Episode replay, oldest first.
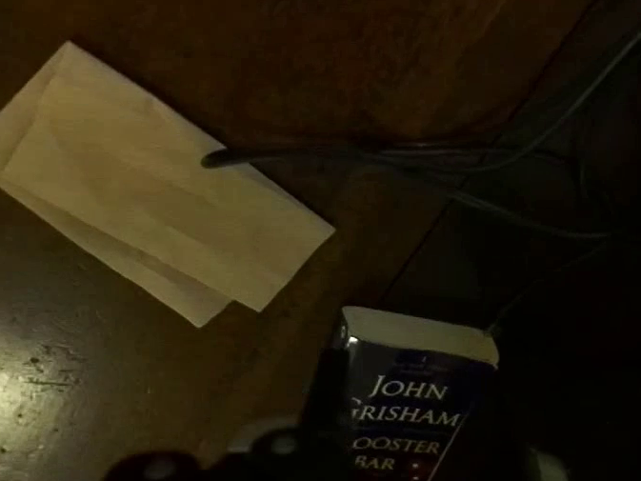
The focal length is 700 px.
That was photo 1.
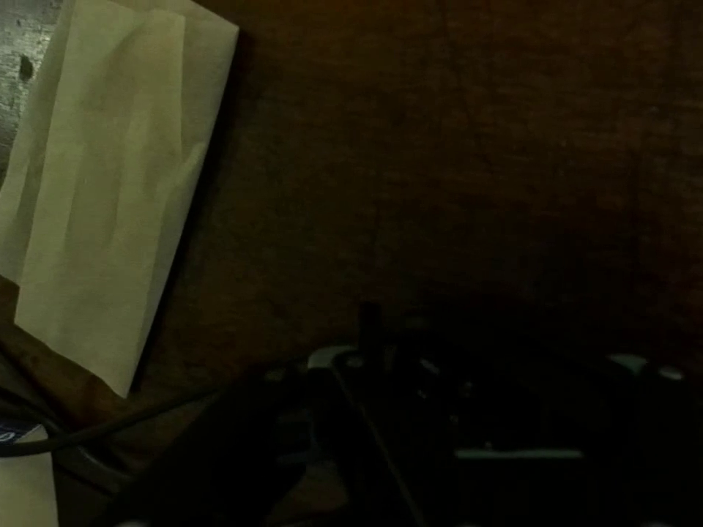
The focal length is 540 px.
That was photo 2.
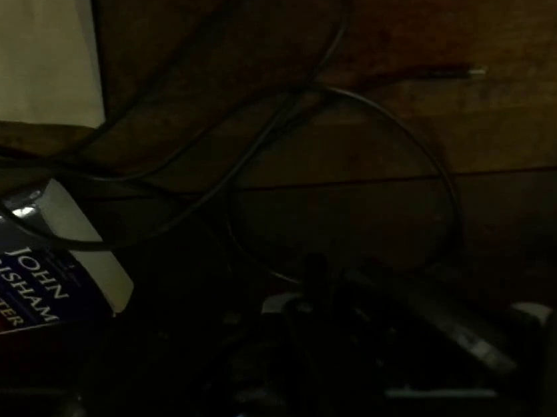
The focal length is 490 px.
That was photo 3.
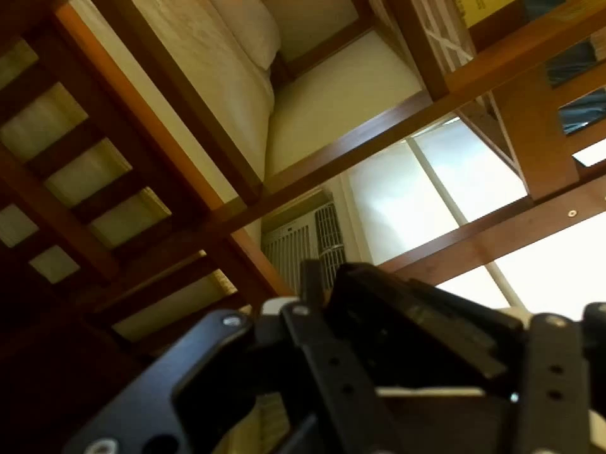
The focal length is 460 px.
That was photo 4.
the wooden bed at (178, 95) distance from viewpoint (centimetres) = 59
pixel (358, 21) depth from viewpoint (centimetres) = 250
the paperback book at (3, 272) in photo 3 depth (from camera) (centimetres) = 37
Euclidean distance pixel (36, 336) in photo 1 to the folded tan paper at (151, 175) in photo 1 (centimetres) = 17
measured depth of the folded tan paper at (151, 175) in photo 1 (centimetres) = 42
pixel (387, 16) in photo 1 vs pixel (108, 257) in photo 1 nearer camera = pixel (387, 16) in photo 1
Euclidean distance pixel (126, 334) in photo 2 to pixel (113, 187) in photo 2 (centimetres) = 7
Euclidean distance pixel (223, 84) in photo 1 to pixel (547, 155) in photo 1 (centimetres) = 19
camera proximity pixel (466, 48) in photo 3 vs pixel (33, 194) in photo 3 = pixel (466, 48) in photo 3
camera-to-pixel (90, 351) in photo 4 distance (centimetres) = 89
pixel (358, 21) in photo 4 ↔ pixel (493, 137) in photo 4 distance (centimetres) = 174
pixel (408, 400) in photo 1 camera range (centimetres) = 49
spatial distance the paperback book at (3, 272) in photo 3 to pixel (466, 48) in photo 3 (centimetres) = 35
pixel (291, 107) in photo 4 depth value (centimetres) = 214
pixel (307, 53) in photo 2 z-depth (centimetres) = 20
